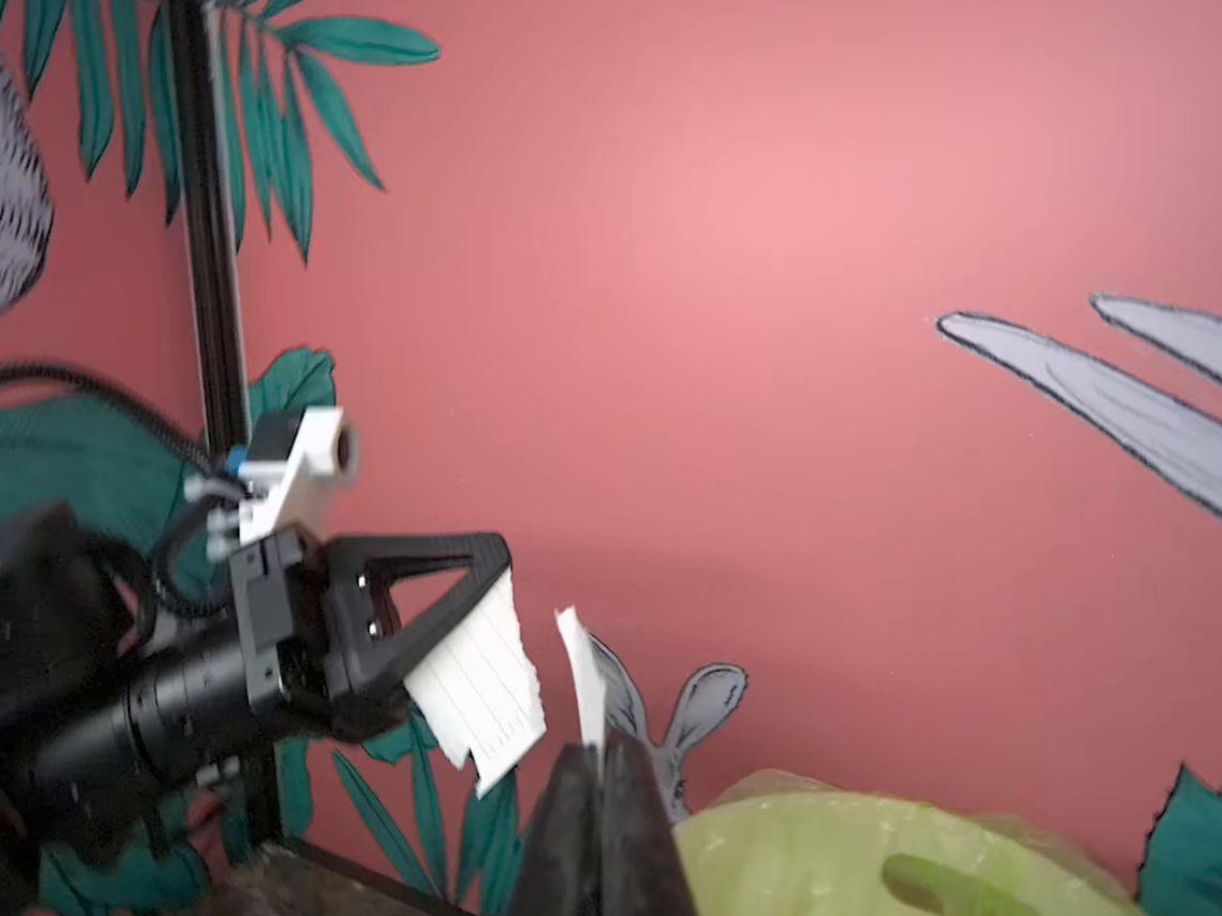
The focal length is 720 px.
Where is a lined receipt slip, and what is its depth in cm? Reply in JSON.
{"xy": [475, 690], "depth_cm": 30.1}
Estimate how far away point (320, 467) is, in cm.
35.7
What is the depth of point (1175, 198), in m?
0.46
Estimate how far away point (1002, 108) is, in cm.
50.7
